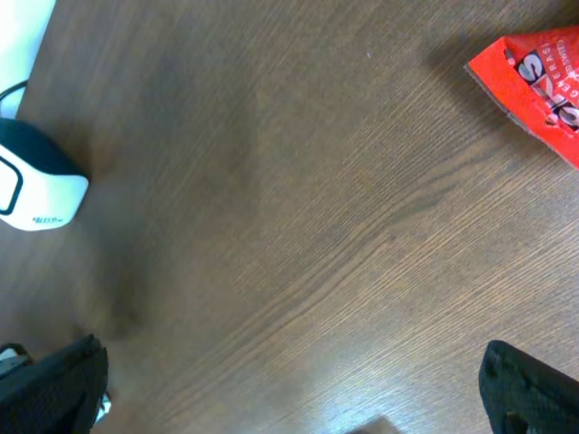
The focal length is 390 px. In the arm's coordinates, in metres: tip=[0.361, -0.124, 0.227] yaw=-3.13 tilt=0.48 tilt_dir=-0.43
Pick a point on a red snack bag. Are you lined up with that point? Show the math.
Red snack bag: at (578, 78)
Spot straight below the gripper: (422, 198)
Error right in the image ≈ 0.080 m
Error up in the image ≈ 0.081 m
Image right, in the arm's axes = (cos(yaw), sin(yaw)) = (cos(-3.13), sin(-3.13)) = (-1.000, -0.012)
Image up, in the arm's axes = (-sin(yaw), cos(yaw)) = (0.012, -1.000)
Move = error right · image right + error up · image up = 0.080 · (-1.000, -0.012) + 0.081 · (0.012, -1.000) = (-0.079, -0.082) m
Target = tip + move = (0.361, -0.124) + (-0.079, -0.082) = (0.282, -0.206) m
Distance to move = √((-0.079)² + (-0.082)²) = 0.114 m
Lined up (within 0.02 m)? 0.114 ≥ 0.02, so no
